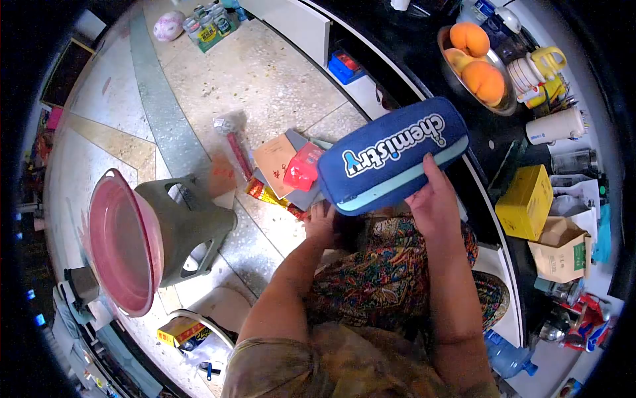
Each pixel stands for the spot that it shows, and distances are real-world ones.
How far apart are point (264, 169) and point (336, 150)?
41.9cm

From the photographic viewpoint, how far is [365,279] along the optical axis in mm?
320

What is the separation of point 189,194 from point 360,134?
2.353 ft

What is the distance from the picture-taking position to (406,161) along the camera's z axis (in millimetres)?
246

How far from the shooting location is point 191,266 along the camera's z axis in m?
0.68

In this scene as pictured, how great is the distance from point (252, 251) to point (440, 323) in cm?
64.0

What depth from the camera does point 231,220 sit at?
26.65 inches

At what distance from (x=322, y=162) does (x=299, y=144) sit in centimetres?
40.2

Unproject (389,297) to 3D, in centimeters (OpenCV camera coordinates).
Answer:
(9.4, 13.9, 28.2)

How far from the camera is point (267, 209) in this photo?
2.263 feet

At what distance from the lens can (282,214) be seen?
692 millimetres

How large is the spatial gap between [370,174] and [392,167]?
3.0 centimetres

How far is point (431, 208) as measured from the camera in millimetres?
242

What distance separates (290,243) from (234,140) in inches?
16.50

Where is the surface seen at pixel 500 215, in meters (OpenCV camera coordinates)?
(0.360, 0.018, 0.313)

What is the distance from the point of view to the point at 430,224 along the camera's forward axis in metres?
0.25

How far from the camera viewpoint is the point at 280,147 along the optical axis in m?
0.63

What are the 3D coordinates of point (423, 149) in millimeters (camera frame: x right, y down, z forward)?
(124, -75, 238)
